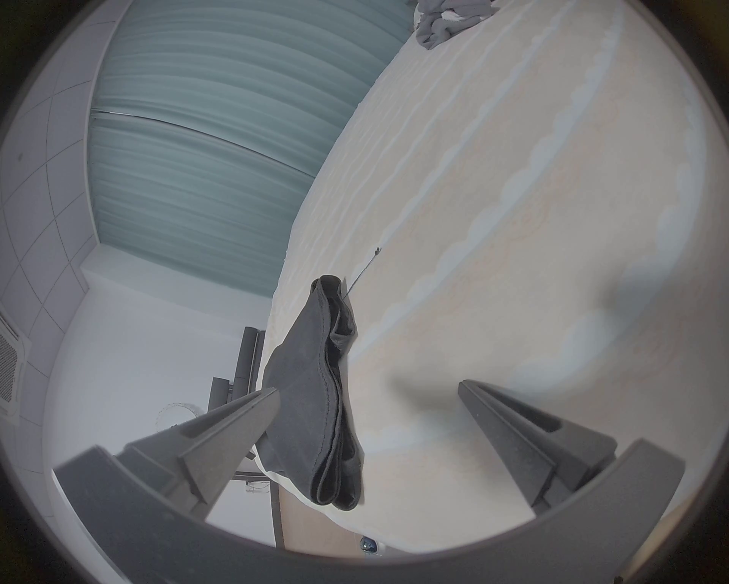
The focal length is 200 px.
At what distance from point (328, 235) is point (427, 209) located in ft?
0.766

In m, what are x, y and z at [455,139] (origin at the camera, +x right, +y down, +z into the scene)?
(0.073, -0.121, 0.124)

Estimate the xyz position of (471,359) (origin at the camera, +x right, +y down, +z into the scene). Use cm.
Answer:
(4.9, 3.1, 8.0)

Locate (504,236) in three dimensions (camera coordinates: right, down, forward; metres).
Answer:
(0.067, -0.027, 0.081)

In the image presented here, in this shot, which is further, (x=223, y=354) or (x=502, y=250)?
(x=223, y=354)

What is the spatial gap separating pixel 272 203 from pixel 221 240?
69.4cm

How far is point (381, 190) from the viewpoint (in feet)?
0.682

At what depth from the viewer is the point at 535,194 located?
68mm

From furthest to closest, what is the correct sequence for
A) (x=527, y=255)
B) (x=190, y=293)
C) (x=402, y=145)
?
(x=190, y=293) > (x=402, y=145) > (x=527, y=255)

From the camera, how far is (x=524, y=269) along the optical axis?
0.227 ft

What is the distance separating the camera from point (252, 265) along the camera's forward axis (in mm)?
1922

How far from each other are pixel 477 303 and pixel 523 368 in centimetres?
3.6

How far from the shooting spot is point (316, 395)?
174 mm

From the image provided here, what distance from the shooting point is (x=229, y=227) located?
1.542m

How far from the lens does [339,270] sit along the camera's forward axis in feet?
0.802

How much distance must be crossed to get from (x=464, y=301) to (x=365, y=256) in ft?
0.399

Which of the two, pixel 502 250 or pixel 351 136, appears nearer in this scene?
pixel 502 250

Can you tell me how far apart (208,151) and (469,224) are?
183.6 centimetres

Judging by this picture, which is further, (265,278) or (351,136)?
(265,278)

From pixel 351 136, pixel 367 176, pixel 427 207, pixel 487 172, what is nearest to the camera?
pixel 487 172

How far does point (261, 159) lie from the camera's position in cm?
118.0

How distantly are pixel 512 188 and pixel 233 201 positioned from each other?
1.886 metres

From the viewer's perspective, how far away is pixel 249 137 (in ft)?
3.417
